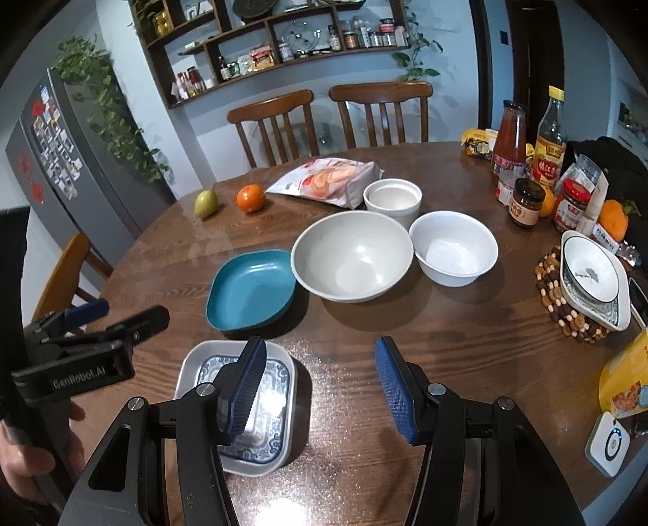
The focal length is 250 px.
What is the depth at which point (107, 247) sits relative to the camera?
107.8cm

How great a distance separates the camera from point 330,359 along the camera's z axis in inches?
10.36

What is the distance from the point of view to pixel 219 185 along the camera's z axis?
64.7cm

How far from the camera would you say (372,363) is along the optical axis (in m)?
0.250

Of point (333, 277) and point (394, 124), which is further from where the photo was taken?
point (394, 124)

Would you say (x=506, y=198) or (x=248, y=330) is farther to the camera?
(x=506, y=198)

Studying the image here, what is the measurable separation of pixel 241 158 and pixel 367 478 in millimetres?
1621

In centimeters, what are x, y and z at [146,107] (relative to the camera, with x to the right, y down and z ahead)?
(-96.4, -93.6, 87.8)

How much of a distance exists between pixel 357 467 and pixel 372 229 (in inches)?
11.06

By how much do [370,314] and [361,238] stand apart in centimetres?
10.6

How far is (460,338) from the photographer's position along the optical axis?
24.2 cm

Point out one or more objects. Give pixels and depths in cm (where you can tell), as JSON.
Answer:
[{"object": "white ramekin", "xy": [393, 196], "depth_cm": 35.9}, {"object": "smaller white bowl", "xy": [453, 247], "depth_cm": 31.7}, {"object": "teal square plate", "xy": [251, 289], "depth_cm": 34.7}, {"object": "large white bowl", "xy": [352, 254], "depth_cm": 33.7}, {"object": "patterned dish", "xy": [599, 309]}]

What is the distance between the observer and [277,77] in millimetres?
1005

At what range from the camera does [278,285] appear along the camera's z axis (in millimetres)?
341

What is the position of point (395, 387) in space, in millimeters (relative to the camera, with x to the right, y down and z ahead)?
(29, 44, 90)

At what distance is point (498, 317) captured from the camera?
24.4cm

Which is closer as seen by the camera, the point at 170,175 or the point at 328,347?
the point at 328,347

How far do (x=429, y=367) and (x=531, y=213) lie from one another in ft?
0.991
